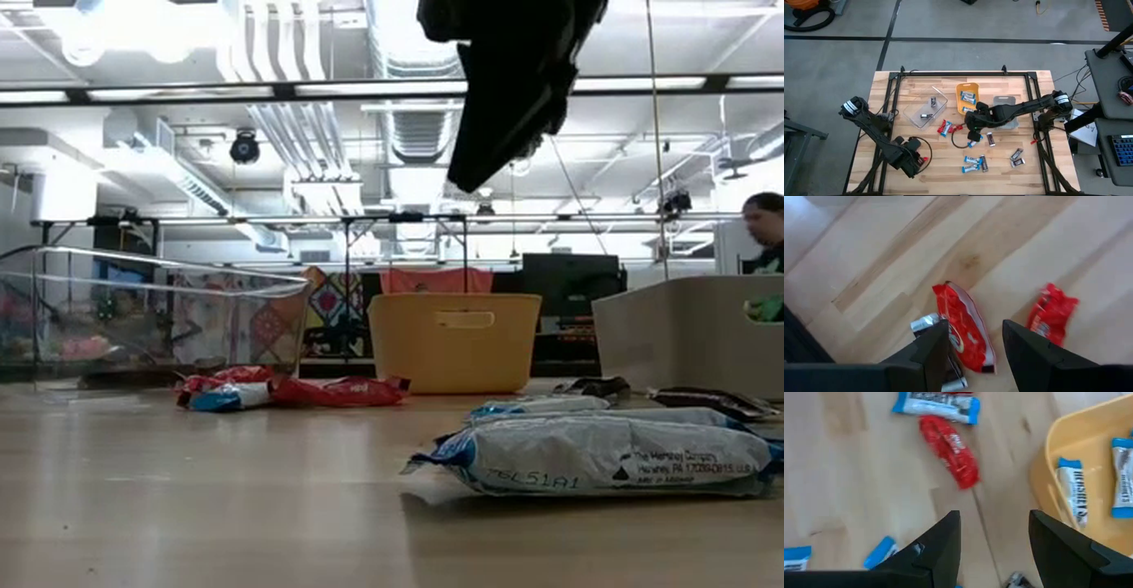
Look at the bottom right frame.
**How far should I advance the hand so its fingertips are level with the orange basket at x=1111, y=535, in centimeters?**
About 12.9 cm.

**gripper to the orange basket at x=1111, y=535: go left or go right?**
Looks like right.

